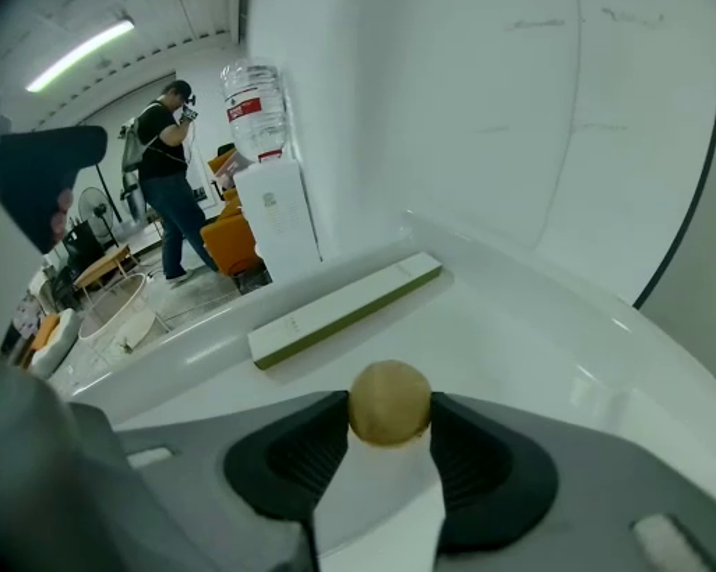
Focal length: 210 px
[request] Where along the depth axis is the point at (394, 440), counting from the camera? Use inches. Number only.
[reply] 4
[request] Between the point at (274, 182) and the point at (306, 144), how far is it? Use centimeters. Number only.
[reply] 27
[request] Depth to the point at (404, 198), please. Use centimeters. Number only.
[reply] 30
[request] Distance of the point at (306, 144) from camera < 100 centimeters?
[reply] Yes
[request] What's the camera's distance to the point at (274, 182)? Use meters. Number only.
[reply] 0.85
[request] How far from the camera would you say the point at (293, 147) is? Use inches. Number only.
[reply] 32
